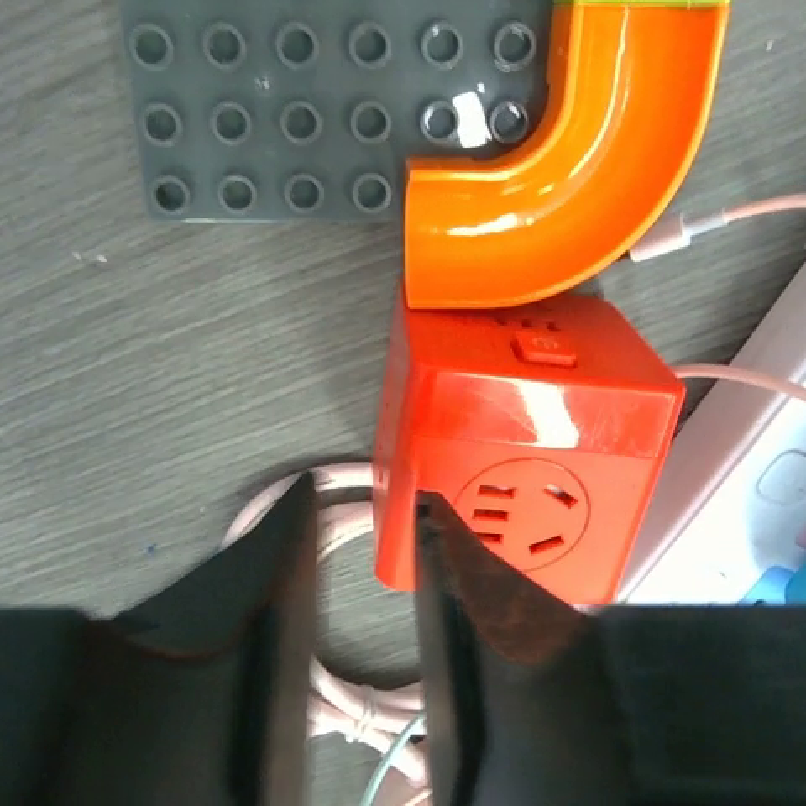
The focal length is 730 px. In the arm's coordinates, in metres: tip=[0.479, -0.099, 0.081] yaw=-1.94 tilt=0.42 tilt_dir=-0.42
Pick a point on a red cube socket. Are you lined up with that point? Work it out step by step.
Red cube socket: pixel (533, 395)
Spot straight below the gripper: (365, 369)
Offset right in the image ≈ 0.033 m
Offset up in the image ≈ 0.019 m (measured parallel to the ground, though from here the point appears below the landing spot)
Image right, in the arm's axes = (cos(yaw), sin(yaw)) = (cos(-1.94), sin(-1.94)) = (-0.361, -0.933)
Image up, in the arm's axes = (-sin(yaw), cos(yaw)) = (0.933, -0.361)
Move = offset right · image right + offset up · image up = 0.033 · (-0.361, -0.933) + 0.019 · (0.933, -0.361) = (0.006, -0.038) m
New position = tip + move = (0.479, -0.099) + (0.006, -0.038) = (0.485, -0.137) m
Distance to move = √(0.006² + (-0.038)²) = 0.038 m
Lined up (within 0.02 m)? 0.038 ≥ 0.02, so no
